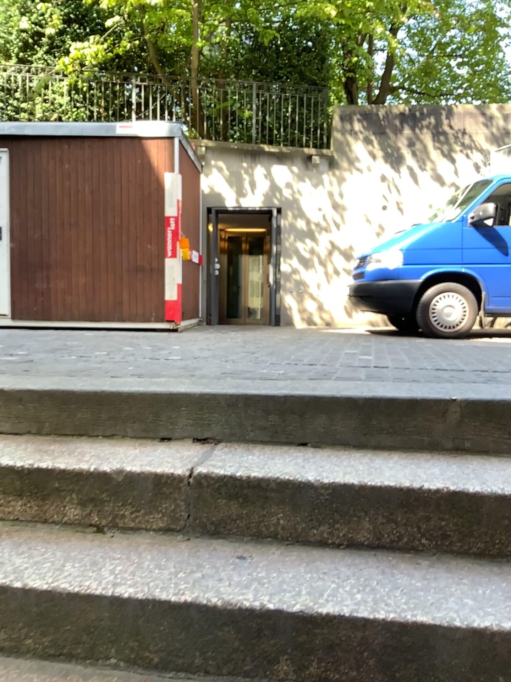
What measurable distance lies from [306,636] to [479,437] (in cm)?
78

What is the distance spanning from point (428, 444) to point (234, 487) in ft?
1.93

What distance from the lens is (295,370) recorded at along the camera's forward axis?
7.41 ft

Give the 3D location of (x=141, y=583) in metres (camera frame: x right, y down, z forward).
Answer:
(-0.25, 0.53, 1.24)

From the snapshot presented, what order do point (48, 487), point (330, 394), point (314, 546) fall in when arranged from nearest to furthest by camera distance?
1. point (314, 546)
2. point (48, 487)
3. point (330, 394)

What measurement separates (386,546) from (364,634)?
30cm

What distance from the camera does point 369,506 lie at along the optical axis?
139cm

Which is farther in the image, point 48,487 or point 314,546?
point 48,487

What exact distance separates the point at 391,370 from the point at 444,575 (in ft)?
3.25

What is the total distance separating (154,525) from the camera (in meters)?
1.50

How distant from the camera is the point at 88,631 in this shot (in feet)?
3.96

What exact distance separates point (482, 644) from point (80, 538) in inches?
37.6

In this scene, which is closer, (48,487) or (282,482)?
(282,482)

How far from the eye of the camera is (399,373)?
6.89 ft

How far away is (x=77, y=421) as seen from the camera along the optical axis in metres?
1.83

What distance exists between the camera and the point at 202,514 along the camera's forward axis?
4.84 ft

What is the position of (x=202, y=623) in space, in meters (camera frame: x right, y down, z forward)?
(-0.11, 0.58, 1.16)

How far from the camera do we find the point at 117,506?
4.96 feet

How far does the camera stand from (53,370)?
2.29 meters

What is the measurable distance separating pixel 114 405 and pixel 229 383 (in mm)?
385

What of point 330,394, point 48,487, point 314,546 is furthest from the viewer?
point 330,394

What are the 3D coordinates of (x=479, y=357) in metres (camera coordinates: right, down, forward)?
(0.94, 0.08, 2.41)
